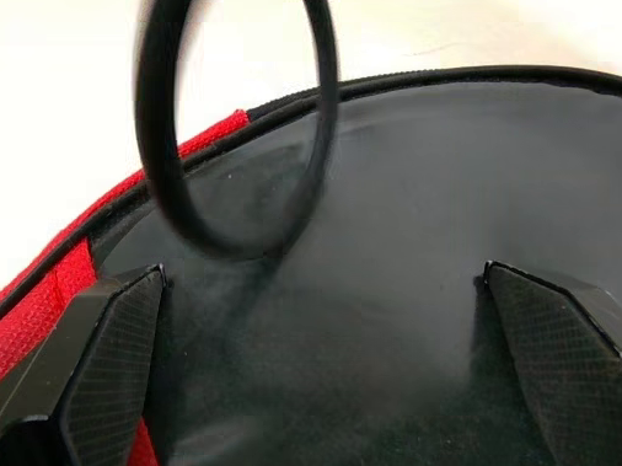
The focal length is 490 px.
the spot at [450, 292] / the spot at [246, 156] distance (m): 0.055
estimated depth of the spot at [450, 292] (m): 0.103
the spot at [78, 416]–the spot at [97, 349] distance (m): 0.009
